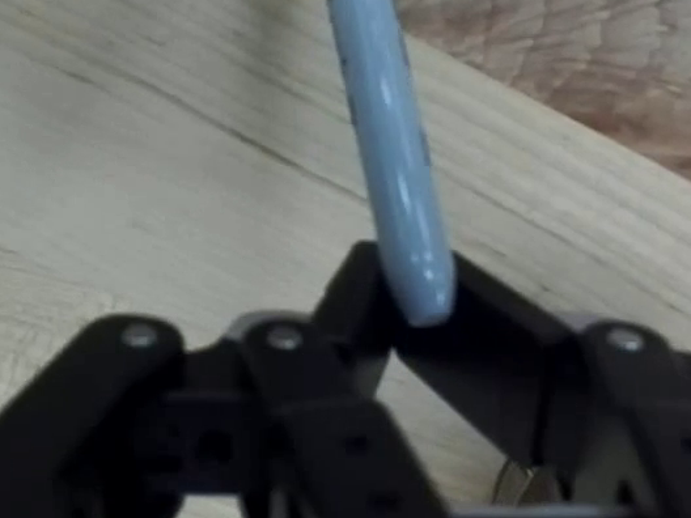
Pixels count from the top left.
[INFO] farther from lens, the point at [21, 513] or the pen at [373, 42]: The pen at [373, 42]
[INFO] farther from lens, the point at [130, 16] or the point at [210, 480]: The point at [130, 16]
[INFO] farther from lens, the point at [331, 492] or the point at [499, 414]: The point at [499, 414]
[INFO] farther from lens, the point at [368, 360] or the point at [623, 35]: The point at [623, 35]
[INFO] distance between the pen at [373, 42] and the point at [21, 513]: 96 mm
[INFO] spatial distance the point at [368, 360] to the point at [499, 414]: 25 mm
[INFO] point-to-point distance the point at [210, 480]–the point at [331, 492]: 33 mm
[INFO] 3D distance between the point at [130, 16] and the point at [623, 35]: 114 mm
